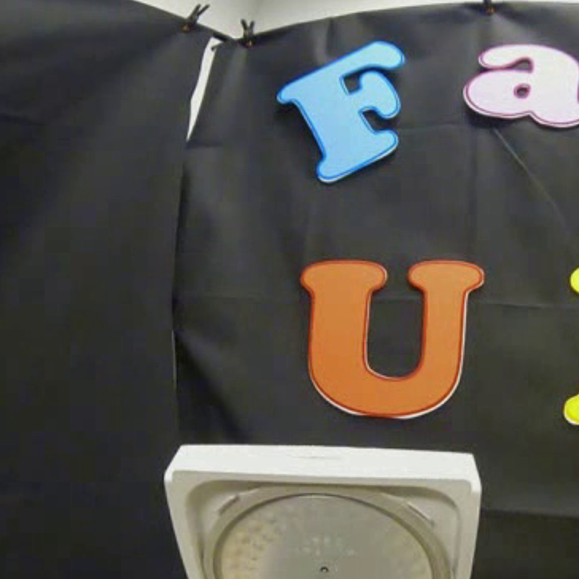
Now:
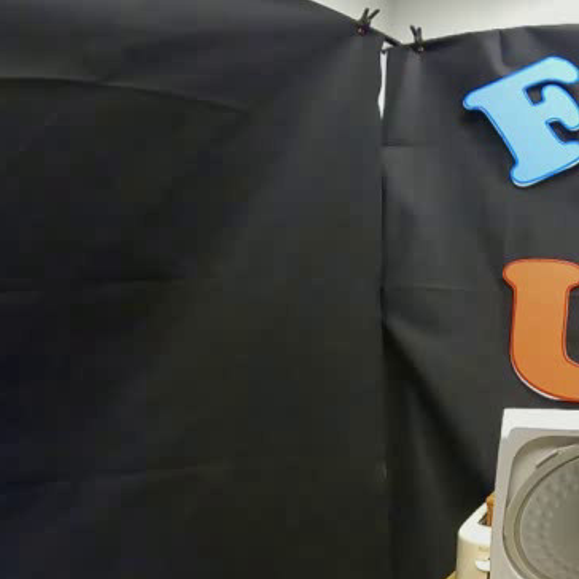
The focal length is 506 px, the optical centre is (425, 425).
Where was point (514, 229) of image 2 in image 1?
[316, 230]
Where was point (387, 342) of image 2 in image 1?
[181, 358]
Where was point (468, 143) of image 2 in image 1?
[278, 139]
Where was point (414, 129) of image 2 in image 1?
[226, 128]
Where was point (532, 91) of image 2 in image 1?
[349, 79]
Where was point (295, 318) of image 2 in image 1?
[79, 338]
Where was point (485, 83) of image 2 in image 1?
[303, 74]
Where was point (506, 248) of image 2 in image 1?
[306, 251]
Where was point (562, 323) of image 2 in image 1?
[363, 330]
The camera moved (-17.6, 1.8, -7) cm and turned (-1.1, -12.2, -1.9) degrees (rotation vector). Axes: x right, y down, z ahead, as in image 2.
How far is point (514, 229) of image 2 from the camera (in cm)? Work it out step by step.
Match in image 1: (316, 230)
Lens distortion: too large to triangulate
Depth ≈ 90.5 cm
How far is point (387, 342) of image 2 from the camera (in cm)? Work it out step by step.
Match in image 1: (181, 358)
Lens distortion: too large to triangulate
Depth ≈ 101.7 cm
